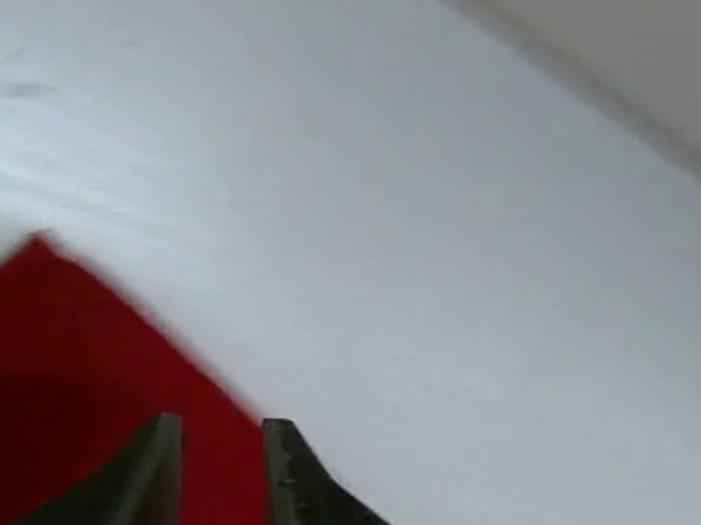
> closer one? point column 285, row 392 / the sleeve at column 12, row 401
sleeve at column 12, row 401
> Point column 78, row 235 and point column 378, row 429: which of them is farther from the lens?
point column 378, row 429
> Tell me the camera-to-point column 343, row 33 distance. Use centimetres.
22.1
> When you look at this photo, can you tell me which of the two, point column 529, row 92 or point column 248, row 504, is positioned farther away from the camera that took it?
point column 529, row 92
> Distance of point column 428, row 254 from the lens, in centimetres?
24.7
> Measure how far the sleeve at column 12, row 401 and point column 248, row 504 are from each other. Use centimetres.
7.7
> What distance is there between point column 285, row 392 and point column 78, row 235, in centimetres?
7.7
